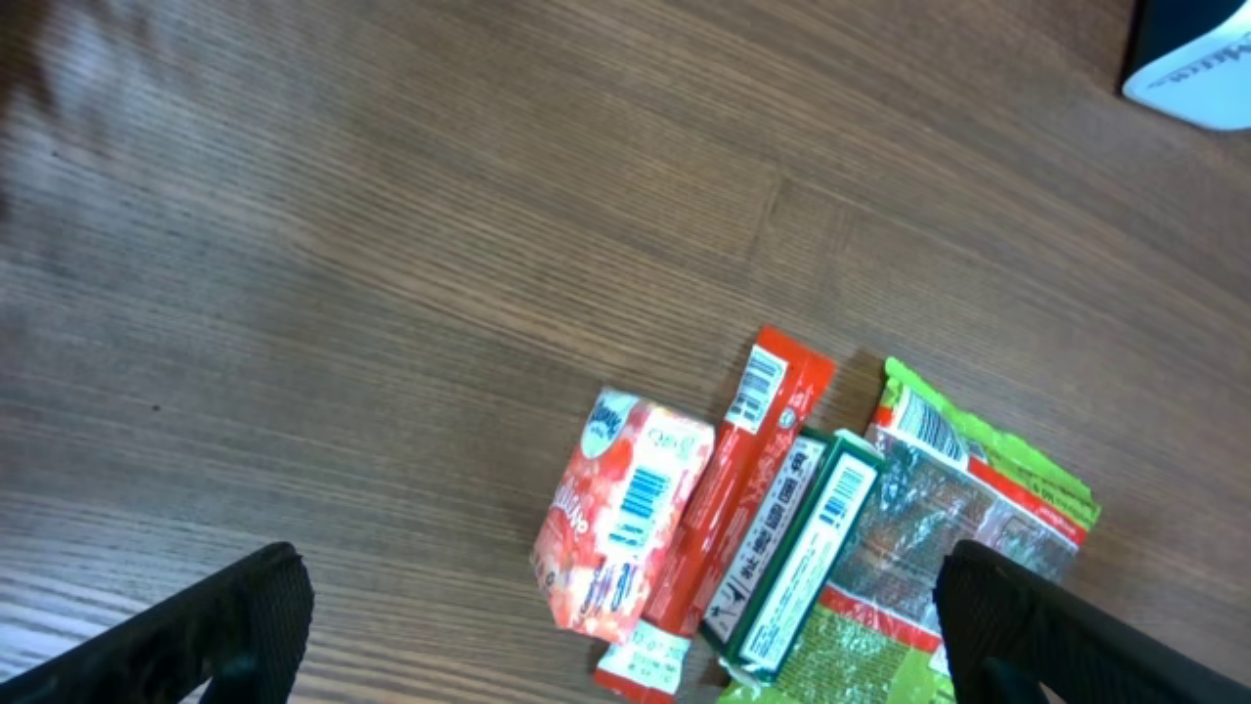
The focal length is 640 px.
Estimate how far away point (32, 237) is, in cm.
19.0
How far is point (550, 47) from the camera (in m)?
0.229
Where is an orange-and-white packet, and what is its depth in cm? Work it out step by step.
Location: (646, 446)
Edge pixels: (568, 628), (661, 408)
Apparent size = sqrt((661 - 568)^2 + (628 - 408)^2) = 239 px
Physical size ≈ 7.1 cm
Depth = focal length * physical size / apparent size = 640 * 7.1 / 239 = 19.0 cm
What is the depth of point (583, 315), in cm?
23.8
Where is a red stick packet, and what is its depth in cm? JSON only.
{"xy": [788, 374], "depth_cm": 25.3}
